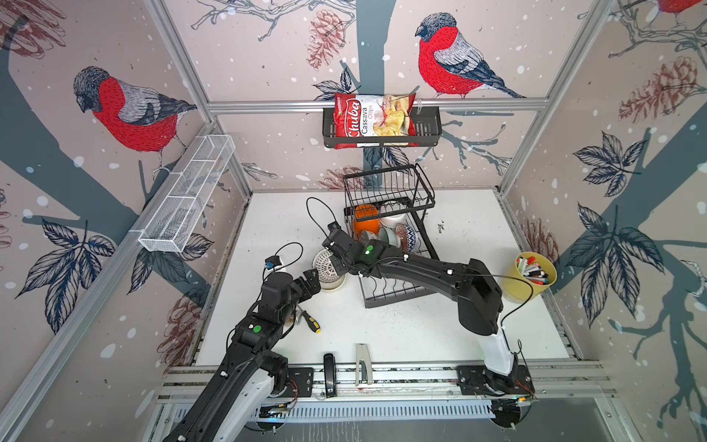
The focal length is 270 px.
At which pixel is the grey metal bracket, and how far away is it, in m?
(362, 352), 0.778 m
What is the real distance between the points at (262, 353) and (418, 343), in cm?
48.5
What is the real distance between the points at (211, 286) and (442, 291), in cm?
86.1
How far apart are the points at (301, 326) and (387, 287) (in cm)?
30.6
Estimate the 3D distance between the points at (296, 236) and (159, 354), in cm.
53.9
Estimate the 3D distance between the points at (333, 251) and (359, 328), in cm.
33.4
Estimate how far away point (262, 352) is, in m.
0.54
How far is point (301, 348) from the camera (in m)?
0.81
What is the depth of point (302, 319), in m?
0.86
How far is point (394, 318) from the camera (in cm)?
86.6
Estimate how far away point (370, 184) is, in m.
1.26
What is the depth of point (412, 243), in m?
0.94
